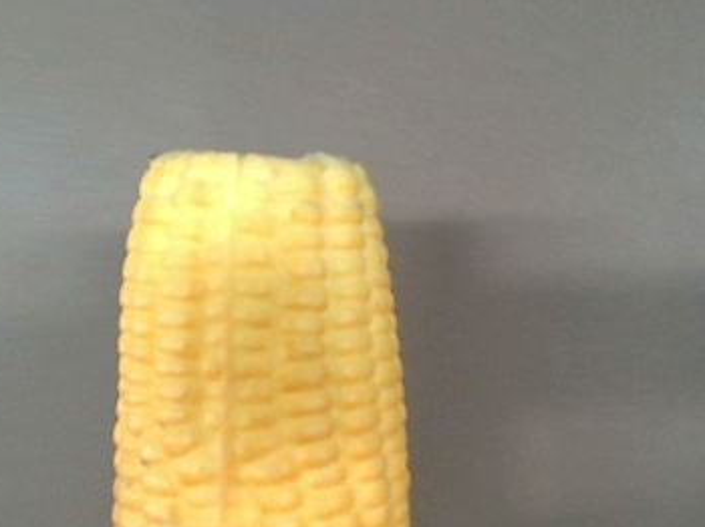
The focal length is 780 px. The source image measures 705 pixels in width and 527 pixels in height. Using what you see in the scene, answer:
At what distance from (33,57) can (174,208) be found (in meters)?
0.103

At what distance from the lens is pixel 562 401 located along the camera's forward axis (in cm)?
19.3

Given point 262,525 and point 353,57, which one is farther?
point 353,57

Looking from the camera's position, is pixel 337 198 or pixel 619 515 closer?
pixel 337 198

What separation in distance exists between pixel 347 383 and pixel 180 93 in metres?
0.106

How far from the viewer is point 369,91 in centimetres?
19.3

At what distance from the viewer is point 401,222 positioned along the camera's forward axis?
0.634 feet

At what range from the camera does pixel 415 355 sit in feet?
0.637

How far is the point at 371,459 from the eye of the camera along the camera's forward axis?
0.117m

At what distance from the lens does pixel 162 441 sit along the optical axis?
113 mm

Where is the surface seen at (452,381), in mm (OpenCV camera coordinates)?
(25, 30, 194)

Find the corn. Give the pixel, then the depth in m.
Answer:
(260, 439), 0.114 m

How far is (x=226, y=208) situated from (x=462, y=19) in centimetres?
9.8

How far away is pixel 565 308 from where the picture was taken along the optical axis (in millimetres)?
192

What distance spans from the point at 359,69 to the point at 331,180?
0.076 meters

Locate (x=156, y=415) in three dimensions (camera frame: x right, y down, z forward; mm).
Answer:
(-29, 23, 114)

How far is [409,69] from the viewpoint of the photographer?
192 millimetres
